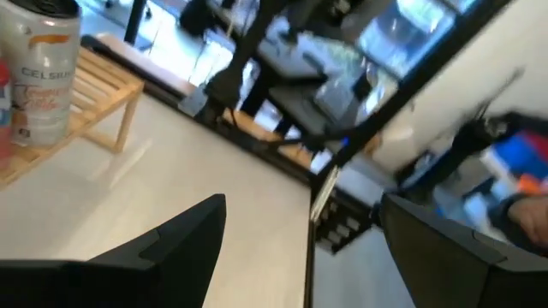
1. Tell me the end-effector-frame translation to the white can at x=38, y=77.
22.5 cm to the left, 3.8 cm up and 15.9 cm forward
